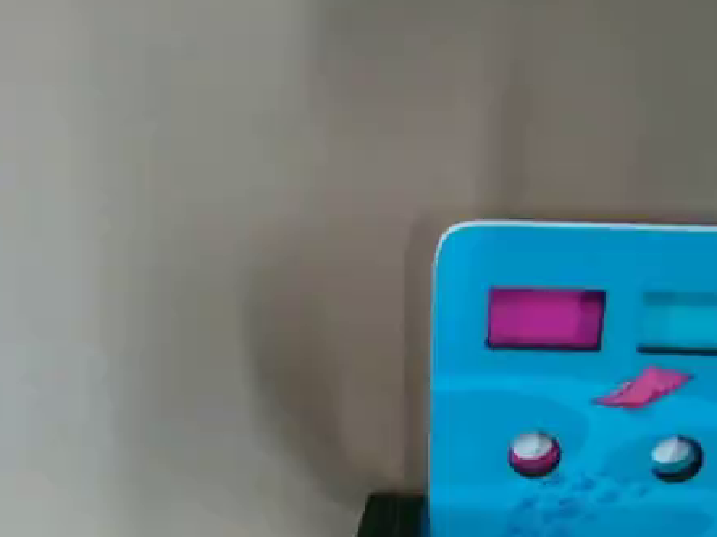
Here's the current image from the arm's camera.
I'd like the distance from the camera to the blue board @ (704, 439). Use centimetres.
14
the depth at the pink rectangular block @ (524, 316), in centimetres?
13
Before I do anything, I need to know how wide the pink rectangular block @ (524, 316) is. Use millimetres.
13
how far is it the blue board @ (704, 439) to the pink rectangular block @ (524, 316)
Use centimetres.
5
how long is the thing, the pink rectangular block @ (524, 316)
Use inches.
1
